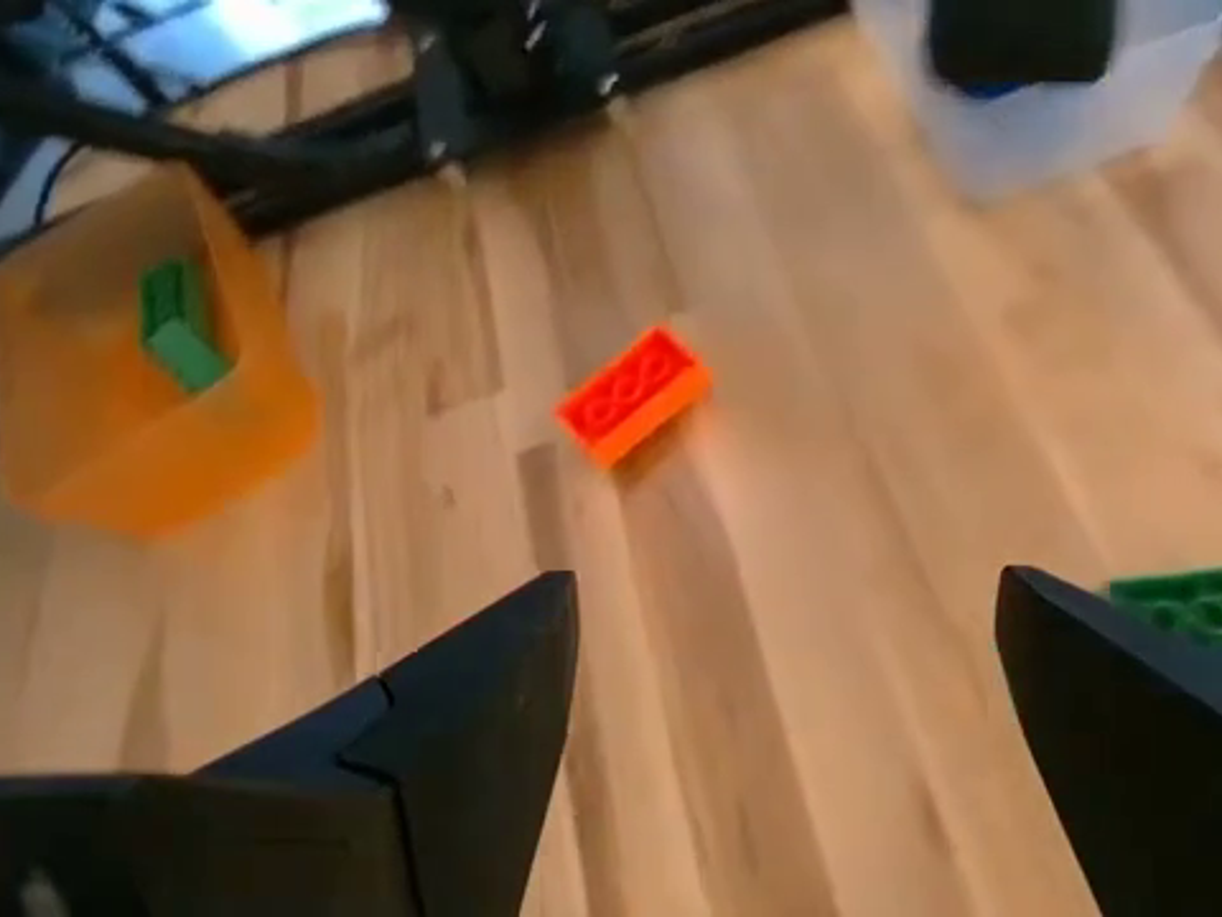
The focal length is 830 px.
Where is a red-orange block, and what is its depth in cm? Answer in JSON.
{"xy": [647, 385], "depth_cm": 37.2}
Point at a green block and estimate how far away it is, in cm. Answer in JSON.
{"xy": [179, 342], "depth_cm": 44.2}
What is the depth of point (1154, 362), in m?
0.347
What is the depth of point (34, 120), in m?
0.422
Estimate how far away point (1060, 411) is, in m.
0.346
